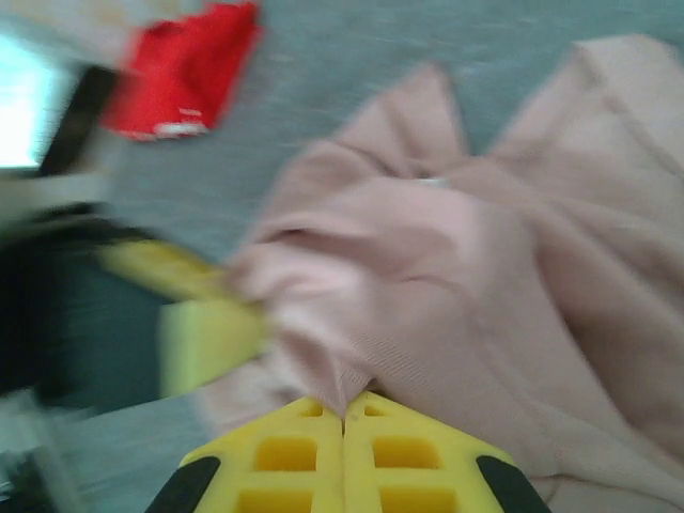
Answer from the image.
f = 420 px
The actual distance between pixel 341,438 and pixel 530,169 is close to 22 centimetres.
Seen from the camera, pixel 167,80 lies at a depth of 50 centimetres.
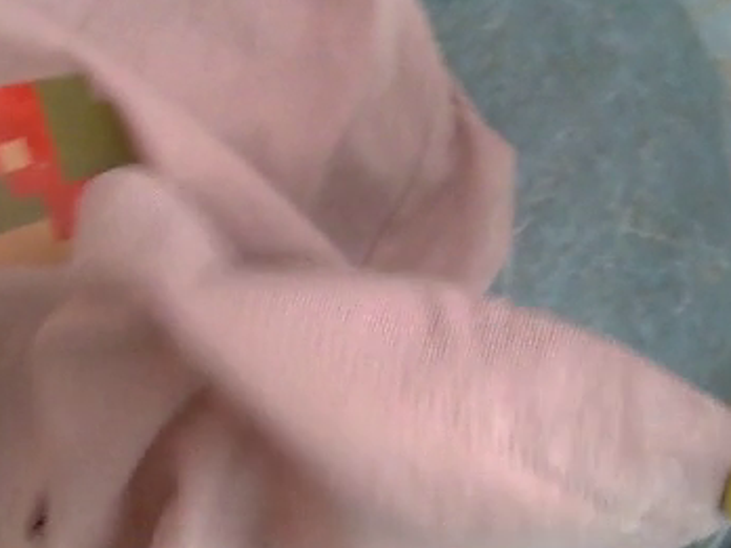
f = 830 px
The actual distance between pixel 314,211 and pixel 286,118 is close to 3 centimetres.
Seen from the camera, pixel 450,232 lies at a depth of 33 centimetres.
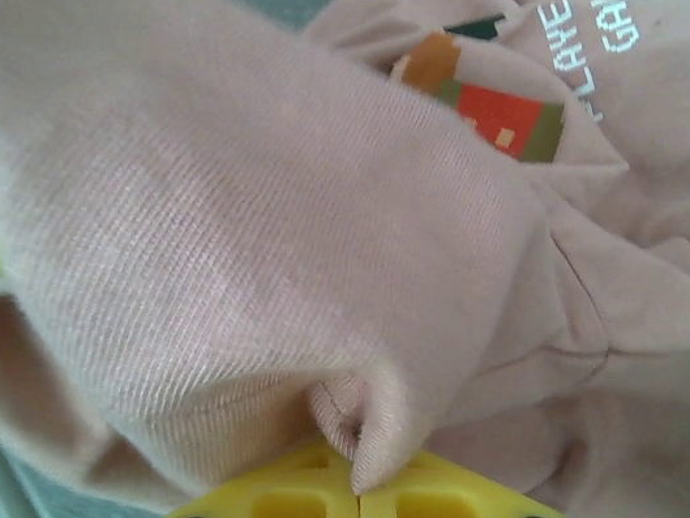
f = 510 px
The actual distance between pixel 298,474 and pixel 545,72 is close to 20 centimetres.
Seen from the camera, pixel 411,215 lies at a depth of 7 centimetres.
